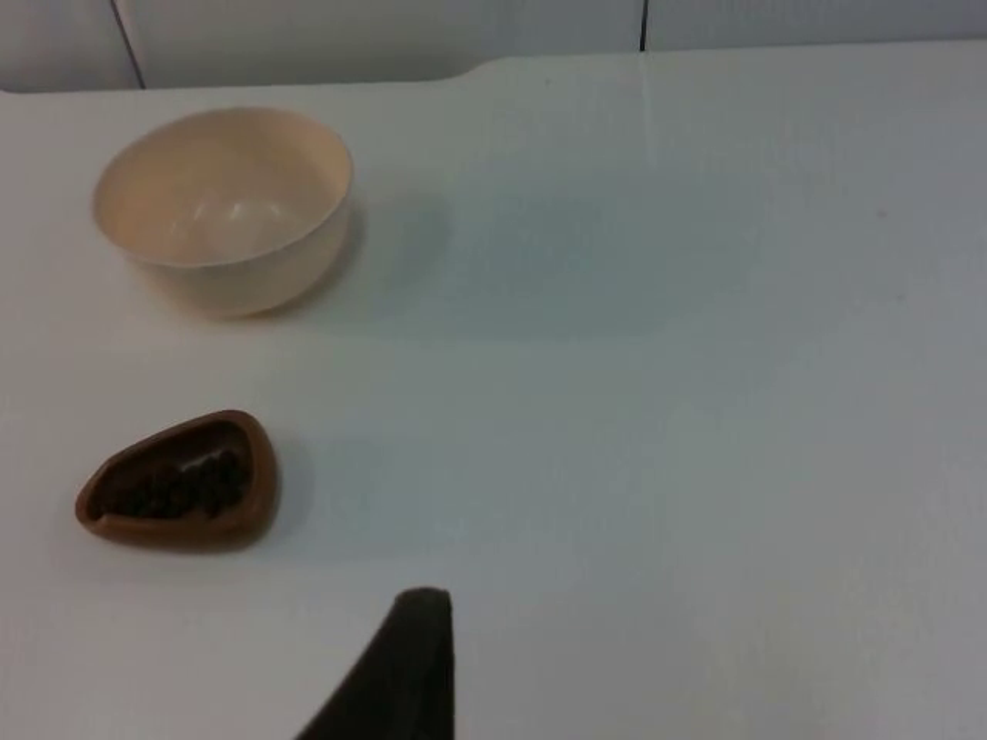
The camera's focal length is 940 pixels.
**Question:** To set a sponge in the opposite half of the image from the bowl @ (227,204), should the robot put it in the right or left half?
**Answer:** right

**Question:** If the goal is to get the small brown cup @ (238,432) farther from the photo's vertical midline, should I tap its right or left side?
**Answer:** right

